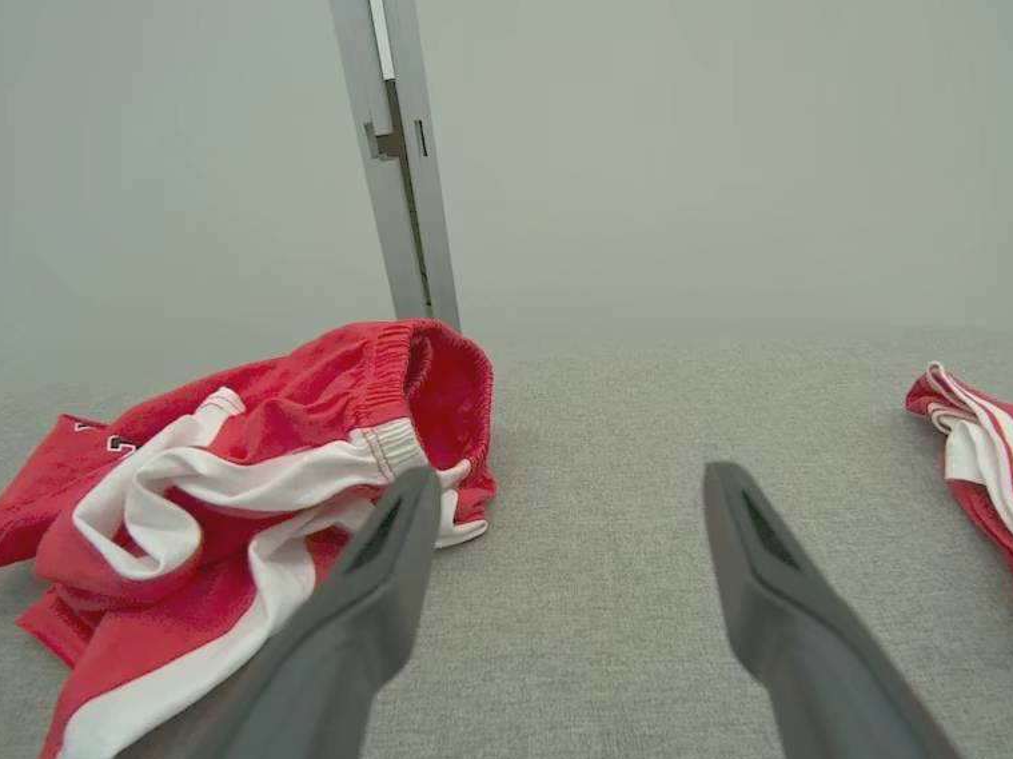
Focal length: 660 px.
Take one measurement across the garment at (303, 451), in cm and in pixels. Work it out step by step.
Real span ≈ 21.0 cm
Endpoints: (40, 640), (462, 338)
Span in the image = √((462 − 40)² + (640 − 338)²) = 519 px
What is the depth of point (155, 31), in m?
0.650
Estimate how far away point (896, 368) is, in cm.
42.2
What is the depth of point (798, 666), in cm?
7.4
